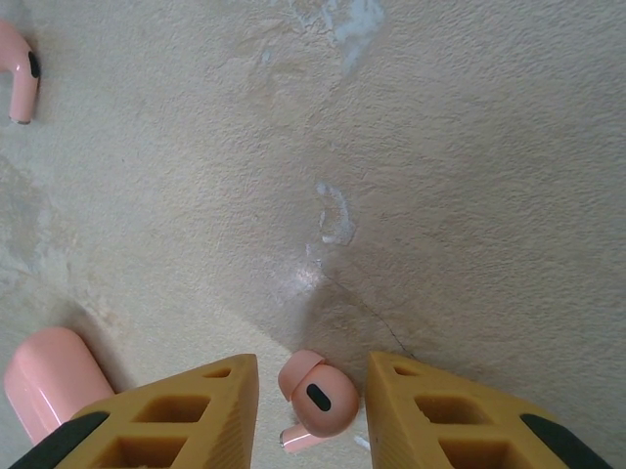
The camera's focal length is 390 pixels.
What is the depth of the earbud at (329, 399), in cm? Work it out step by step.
Actual size ≈ 1.6 cm
Edge pixels: (290, 401), (358, 398)
Apparent size = √((358 - 290)² + (401 - 398)²) = 68 px
Distance from the camera = focal length · actual size / apparent size = 390 · 1.6 / 68 = 9.2 cm
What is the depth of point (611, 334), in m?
0.069
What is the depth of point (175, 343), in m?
0.127
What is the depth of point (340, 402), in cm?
8.7
